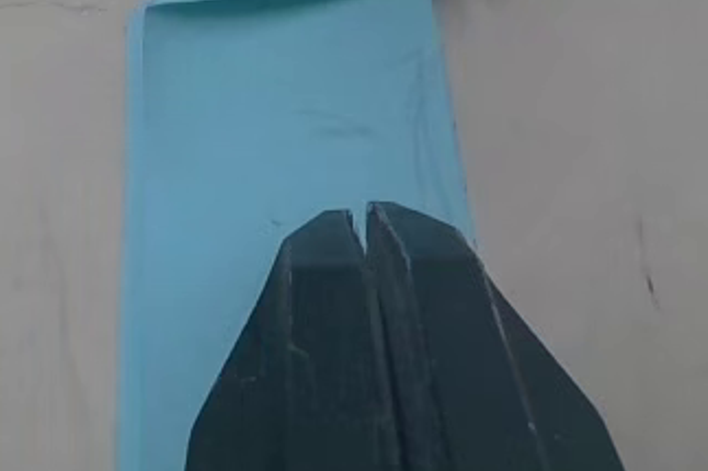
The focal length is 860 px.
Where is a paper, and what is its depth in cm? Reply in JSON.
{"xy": [288, 73], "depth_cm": 11.6}
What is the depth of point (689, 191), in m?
0.102
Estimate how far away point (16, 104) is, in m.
0.116
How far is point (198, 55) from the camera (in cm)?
11.9
